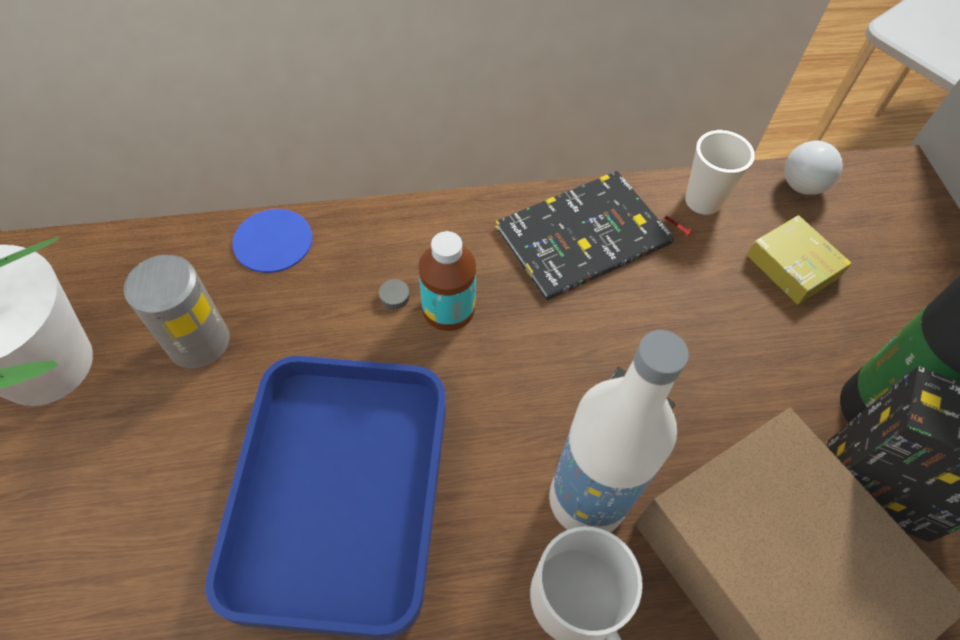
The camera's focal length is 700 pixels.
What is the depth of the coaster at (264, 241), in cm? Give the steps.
Real size ≈ 9.2 cm
Opposite edges: (233, 241), (311, 241)
Size in pixels = 311 - 233 = 78 px
Depth = focal length · real size / size in pixels = 700 · 9.2 / 78 = 82.6 cm
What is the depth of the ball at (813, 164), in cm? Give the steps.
Real size ≈ 6.4 cm
Opposite edges: (813, 141), (813, 194)
Size in pixels = 194 - 141 = 53 px
Depth = focal length · real size / size in pixels = 700 · 6.4 / 53 = 84.5 cm
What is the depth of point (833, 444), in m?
0.70
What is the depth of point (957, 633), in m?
0.63
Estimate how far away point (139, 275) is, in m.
0.66
